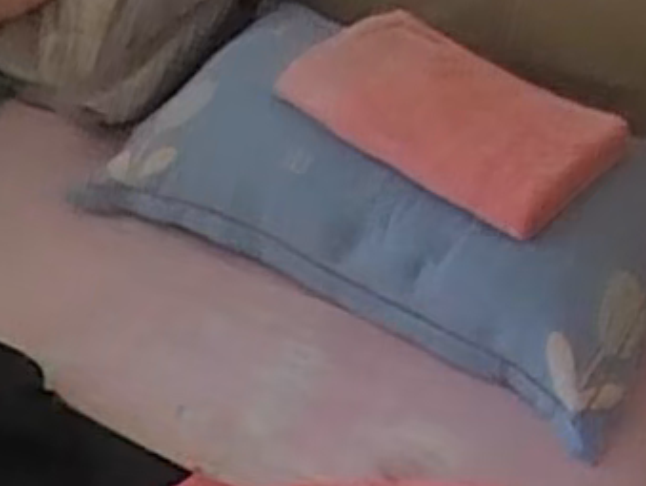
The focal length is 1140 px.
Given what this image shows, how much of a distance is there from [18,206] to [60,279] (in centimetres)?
13.8

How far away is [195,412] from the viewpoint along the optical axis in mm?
1235

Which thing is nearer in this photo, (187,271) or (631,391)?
(631,391)

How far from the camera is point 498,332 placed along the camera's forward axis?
4.107 feet

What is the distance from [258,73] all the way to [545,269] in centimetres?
48.6

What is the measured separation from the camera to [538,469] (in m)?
1.182

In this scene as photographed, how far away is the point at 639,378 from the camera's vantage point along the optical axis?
1236mm

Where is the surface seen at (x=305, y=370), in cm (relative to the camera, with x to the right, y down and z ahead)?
(-1.9, 14.5, 129.5)

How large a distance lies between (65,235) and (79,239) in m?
0.018

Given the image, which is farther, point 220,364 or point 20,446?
point 220,364

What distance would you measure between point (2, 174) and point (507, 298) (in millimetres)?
673

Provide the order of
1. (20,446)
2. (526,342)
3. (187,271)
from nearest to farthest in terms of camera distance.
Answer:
(20,446)
(526,342)
(187,271)

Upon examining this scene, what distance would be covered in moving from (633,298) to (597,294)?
39mm

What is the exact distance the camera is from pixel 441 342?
4.206 feet

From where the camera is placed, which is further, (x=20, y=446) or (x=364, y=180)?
(x=364, y=180)

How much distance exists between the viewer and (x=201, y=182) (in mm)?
1410

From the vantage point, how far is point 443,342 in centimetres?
128.2

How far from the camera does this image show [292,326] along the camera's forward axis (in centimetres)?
133.7

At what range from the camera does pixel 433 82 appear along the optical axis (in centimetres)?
137.2

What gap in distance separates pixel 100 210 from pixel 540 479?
65.6cm

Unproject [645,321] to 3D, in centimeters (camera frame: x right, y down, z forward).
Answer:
(35.3, 8.6, 124.1)

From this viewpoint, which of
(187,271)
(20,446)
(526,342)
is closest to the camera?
(20,446)

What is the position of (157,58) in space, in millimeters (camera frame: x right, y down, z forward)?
(-243, -272, 1700)
